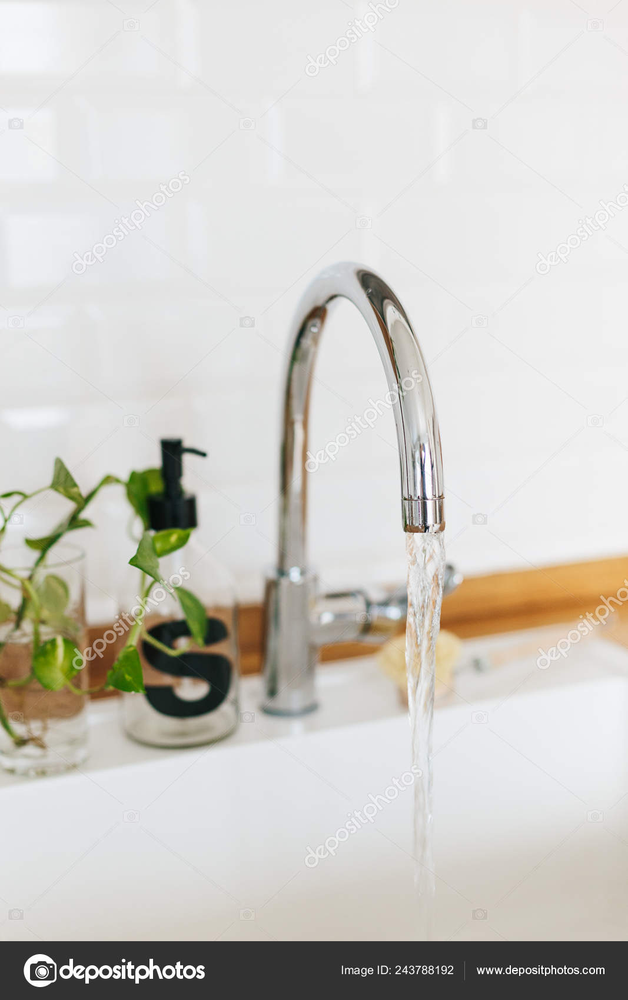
larger in reality the black pump nozzle or the curved faucet spout seen at (292, 463) = curved faucet spout
